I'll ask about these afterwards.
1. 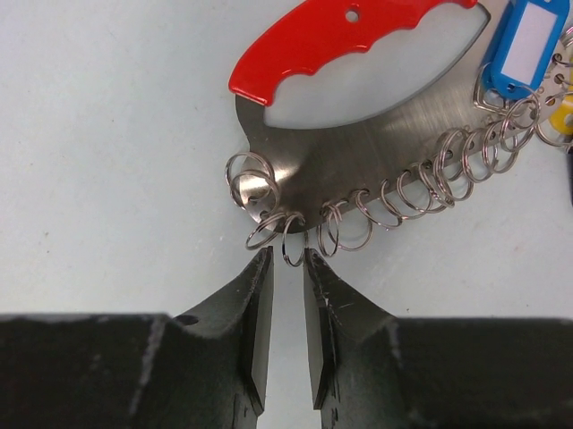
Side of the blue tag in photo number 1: right.
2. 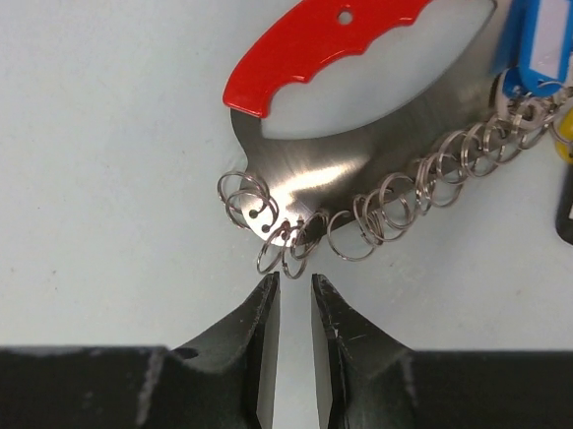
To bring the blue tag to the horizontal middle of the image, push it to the left.
